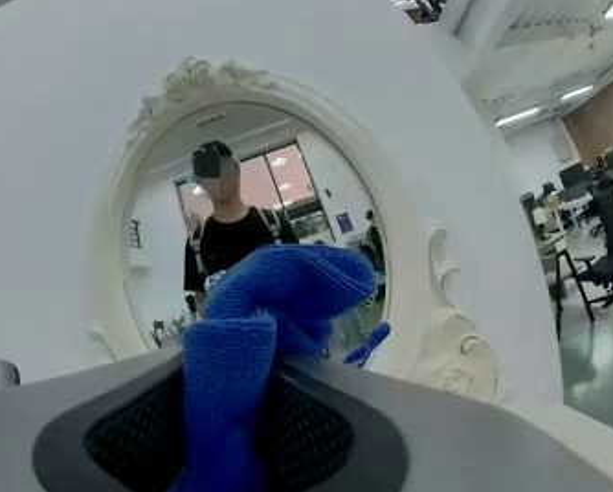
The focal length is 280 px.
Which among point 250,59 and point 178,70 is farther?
point 250,59

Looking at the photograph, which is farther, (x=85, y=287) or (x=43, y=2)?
(x=43, y=2)

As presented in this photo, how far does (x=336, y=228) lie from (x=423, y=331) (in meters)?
0.213

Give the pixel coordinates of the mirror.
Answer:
(254,191)

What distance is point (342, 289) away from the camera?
10.4cm

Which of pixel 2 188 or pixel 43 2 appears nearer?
pixel 2 188

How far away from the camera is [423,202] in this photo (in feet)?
1.519

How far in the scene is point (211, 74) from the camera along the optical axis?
42.1 cm

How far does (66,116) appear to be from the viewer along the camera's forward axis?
451 millimetres

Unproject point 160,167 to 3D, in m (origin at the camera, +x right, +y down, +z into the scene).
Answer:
(-0.287, -0.154, 0.486)

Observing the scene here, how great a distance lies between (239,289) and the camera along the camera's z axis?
9.5 cm

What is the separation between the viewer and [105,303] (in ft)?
1.312

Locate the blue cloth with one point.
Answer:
(259, 311)

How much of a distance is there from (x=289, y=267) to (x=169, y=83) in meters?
0.494

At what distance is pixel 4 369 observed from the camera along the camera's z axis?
105mm

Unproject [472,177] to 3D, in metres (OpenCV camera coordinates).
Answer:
(0.302, -0.113, 0.483)

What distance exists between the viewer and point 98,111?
0.455 m

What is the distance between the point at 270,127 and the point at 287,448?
0.506 metres

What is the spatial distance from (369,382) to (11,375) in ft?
0.681
